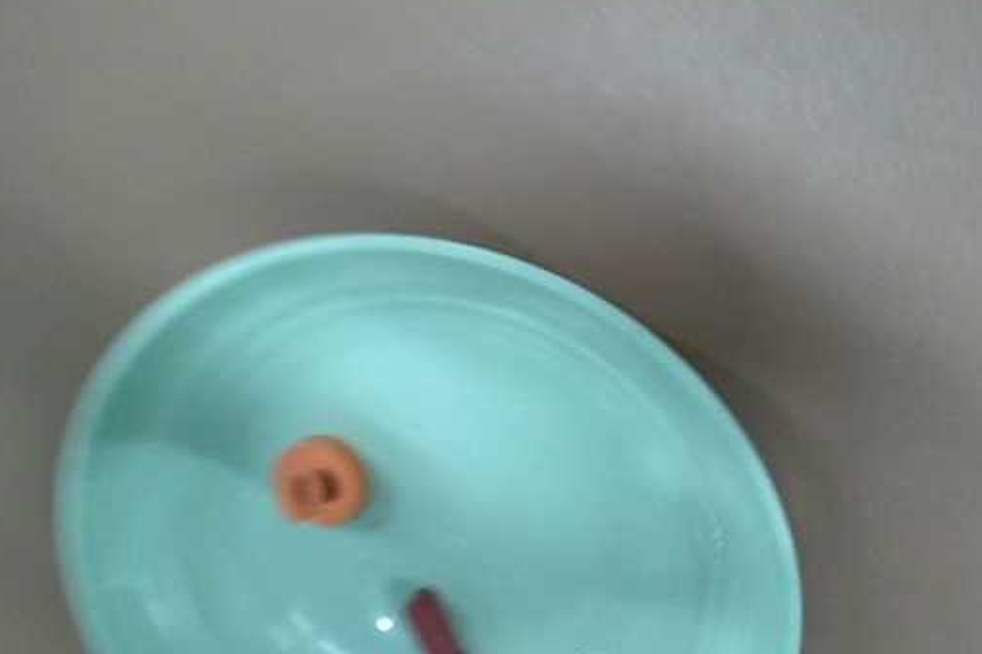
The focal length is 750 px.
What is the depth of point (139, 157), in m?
0.191
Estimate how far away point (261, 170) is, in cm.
18.8
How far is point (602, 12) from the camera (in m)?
0.165
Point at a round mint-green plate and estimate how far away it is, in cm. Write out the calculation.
Pixel: (566, 481)
Endpoints: (56, 513), (778, 503)
Span in the image = √((778 − 56)² + (513 − 503)²) = 722 px
True span ≈ 18.6 cm
Depth = focal length × true span ÷ span in the image = 750 × 18.6 ÷ 722 = 19.3 cm
